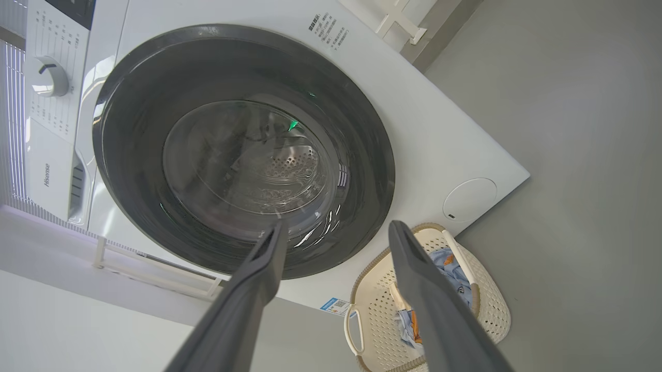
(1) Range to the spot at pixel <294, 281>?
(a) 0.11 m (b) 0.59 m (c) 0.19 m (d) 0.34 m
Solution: b
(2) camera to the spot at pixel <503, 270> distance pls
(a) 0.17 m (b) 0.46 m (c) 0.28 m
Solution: b
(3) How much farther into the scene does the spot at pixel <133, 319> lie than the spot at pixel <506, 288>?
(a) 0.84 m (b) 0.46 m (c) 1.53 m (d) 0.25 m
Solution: a
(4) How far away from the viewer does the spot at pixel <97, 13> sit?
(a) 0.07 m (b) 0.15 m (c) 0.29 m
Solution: c
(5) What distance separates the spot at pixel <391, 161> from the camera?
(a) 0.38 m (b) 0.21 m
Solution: a
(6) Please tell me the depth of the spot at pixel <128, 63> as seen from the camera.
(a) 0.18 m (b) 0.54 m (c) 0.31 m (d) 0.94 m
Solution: c
